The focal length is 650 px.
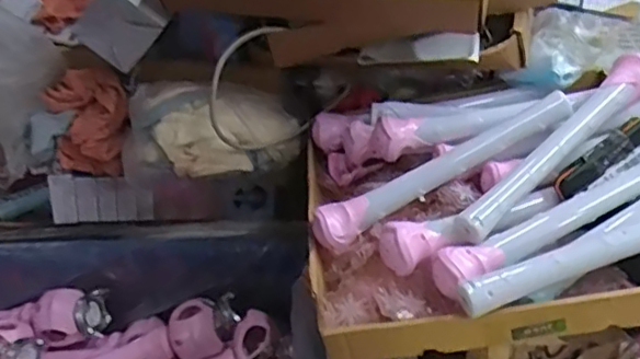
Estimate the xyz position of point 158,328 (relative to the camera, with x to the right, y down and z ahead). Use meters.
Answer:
(-0.232, 0.214, 0.927)

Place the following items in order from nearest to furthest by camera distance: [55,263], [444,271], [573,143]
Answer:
[444,271] < [573,143] < [55,263]

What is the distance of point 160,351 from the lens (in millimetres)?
919

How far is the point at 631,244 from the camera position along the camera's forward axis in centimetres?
59.3

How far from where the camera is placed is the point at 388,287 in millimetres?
645

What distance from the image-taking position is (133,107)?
2.799 feet

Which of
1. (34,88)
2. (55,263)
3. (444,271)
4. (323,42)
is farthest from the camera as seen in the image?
(55,263)

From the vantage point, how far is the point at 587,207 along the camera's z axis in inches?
26.00

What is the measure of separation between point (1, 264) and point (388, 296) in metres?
0.619

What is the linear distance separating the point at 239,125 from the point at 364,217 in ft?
0.824

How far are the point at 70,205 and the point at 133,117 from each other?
20.3 centimetres

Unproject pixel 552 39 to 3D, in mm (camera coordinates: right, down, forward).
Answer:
(289, -173, 802)

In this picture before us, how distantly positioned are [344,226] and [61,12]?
51.7 centimetres

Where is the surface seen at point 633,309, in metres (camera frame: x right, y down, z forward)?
(0.284, 0.117, 0.585)

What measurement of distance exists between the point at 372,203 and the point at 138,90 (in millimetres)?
388

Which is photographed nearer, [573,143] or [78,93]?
[573,143]

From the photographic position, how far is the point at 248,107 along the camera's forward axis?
0.871m

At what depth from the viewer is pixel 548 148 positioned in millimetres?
679

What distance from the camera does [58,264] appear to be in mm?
959

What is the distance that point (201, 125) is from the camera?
83.0 centimetres

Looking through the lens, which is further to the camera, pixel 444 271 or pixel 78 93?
pixel 78 93

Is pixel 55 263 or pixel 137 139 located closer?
pixel 137 139

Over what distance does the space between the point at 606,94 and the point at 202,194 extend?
1.897 feet
